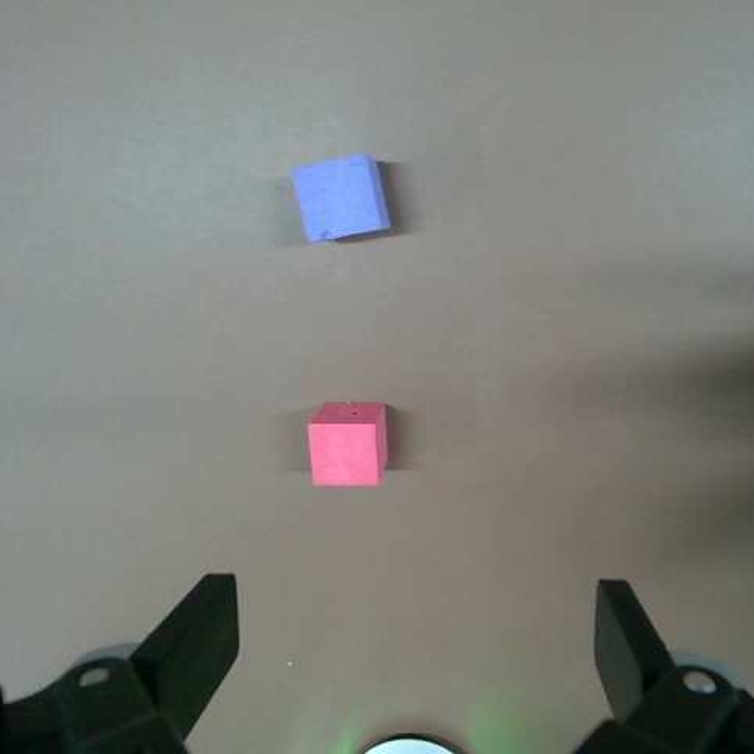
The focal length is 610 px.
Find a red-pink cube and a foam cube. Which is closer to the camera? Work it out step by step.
Red-pink cube: at (347, 432), depth: about 53.5 cm
Foam cube: at (341, 192), depth: about 48.0 cm
Compare the depths: 48.0 < 53.5
Answer: foam cube
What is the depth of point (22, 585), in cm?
65.4
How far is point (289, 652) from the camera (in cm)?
66.8
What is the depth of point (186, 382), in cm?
58.7
